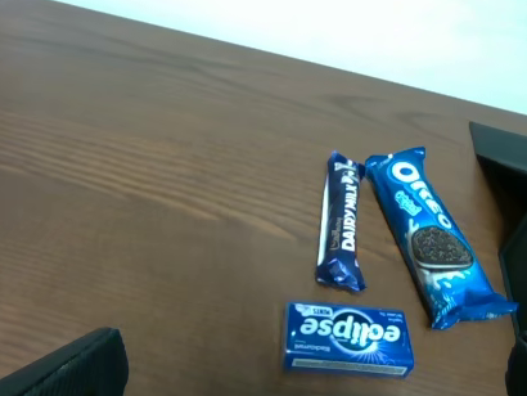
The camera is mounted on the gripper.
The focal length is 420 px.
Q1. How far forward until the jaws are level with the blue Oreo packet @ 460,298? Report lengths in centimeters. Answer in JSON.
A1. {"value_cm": 14.5}

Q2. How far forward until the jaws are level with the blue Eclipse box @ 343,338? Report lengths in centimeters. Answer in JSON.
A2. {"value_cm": 11.5}

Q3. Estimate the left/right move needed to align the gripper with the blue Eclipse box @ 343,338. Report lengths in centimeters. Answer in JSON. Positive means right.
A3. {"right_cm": 1.8}

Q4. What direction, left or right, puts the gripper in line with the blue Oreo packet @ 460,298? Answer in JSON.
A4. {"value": "right"}

